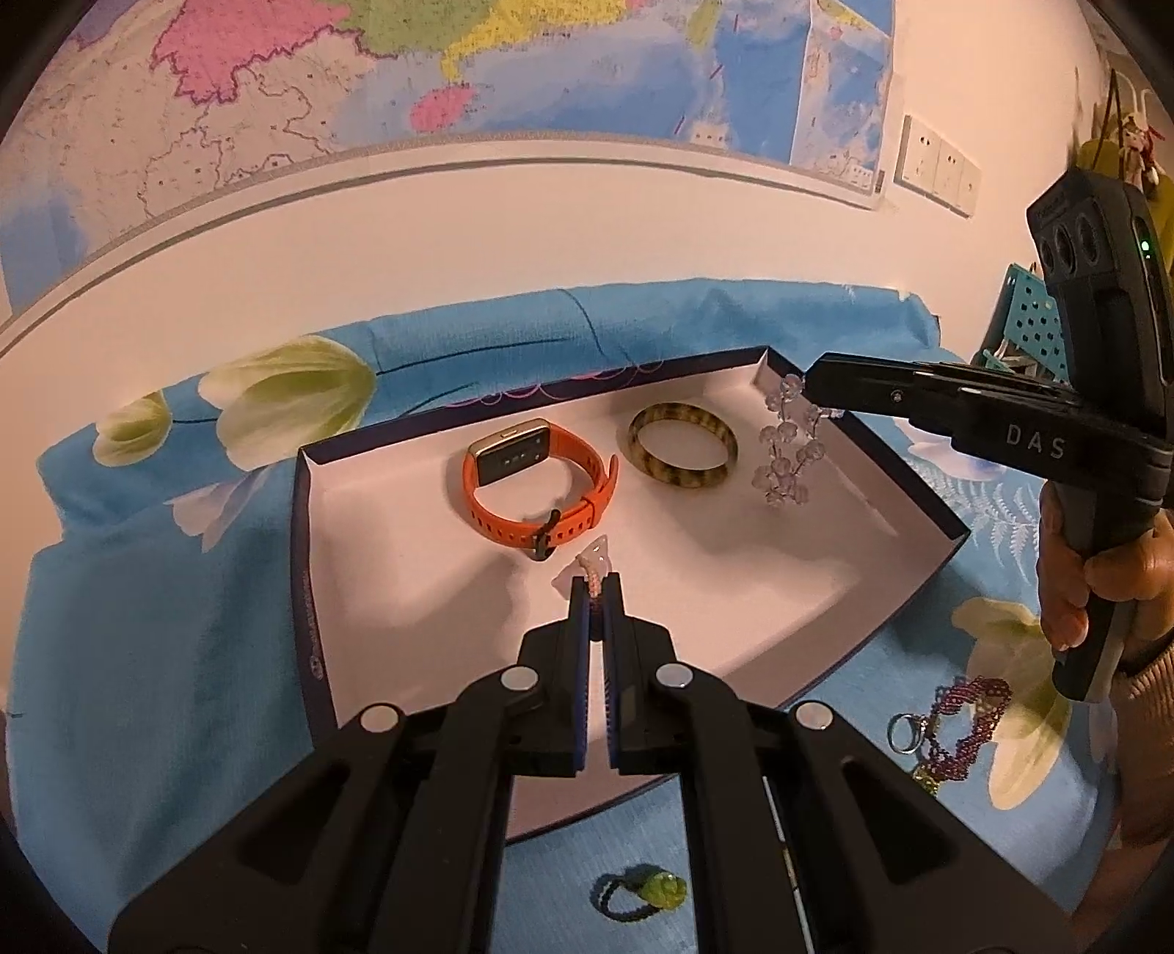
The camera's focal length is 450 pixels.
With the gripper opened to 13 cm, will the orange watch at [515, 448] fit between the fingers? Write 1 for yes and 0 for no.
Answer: 1
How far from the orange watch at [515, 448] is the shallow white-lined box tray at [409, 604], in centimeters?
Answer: 9 cm
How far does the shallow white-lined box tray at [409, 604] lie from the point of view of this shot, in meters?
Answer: 0.17 m
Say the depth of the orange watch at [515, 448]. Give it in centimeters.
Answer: 21 cm
